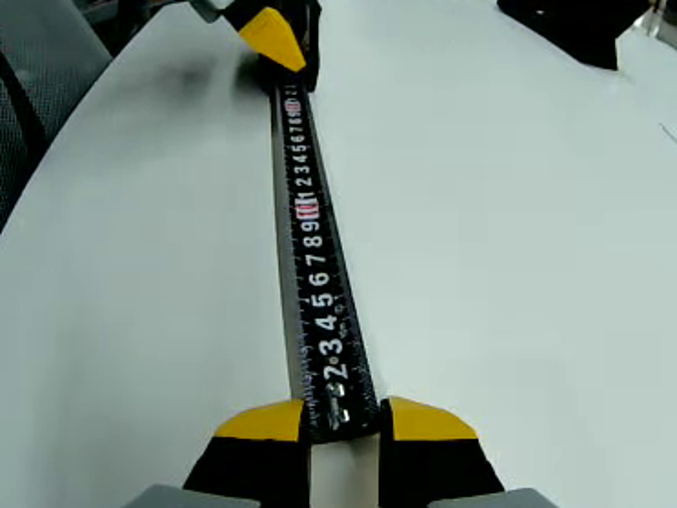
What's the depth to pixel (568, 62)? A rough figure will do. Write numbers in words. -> three hundred sixty-two millimetres
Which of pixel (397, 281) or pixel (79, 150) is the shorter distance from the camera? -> pixel (397, 281)
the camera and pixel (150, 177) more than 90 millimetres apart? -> yes
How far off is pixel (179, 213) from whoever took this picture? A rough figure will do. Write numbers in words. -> one hundred ninety-two millimetres
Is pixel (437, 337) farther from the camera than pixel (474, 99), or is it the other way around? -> pixel (474, 99)
